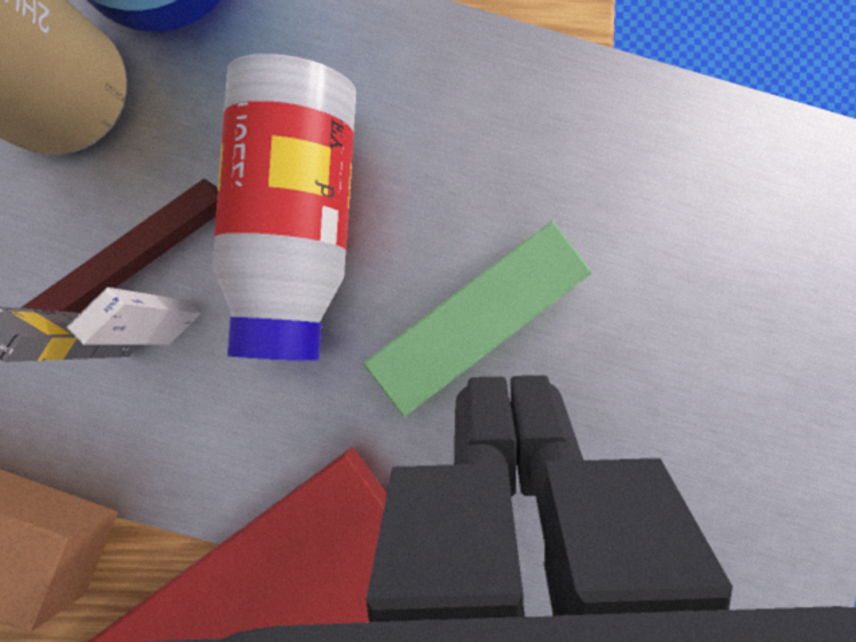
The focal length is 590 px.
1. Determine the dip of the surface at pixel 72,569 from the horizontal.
~90°
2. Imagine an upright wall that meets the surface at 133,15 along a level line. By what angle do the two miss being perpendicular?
~89°
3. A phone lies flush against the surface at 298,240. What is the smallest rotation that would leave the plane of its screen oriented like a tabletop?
~29°
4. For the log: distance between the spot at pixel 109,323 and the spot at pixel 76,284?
~55 millimetres
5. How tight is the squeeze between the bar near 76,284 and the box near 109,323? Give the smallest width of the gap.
~20 millimetres
